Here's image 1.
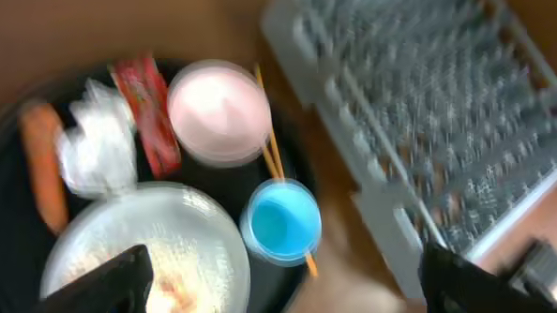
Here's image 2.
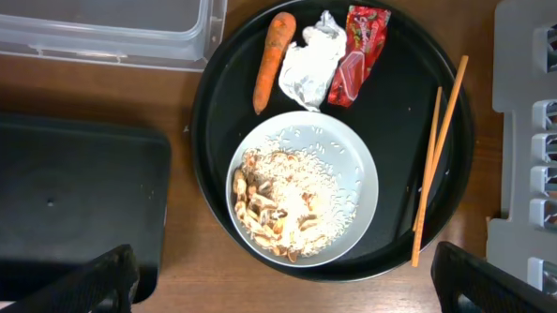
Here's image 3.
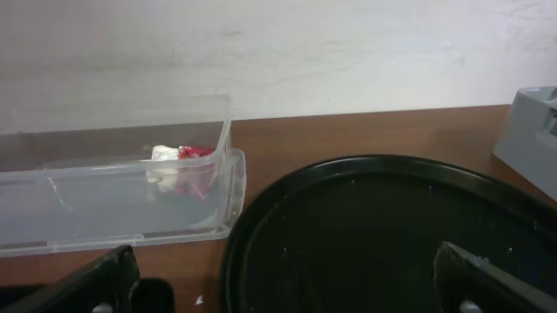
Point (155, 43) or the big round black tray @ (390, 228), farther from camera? point (155, 43)
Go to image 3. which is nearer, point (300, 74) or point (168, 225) point (168, 225)
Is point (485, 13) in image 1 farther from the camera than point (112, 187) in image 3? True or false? true
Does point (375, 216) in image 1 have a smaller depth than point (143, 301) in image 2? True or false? false
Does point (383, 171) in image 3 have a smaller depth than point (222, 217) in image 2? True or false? false
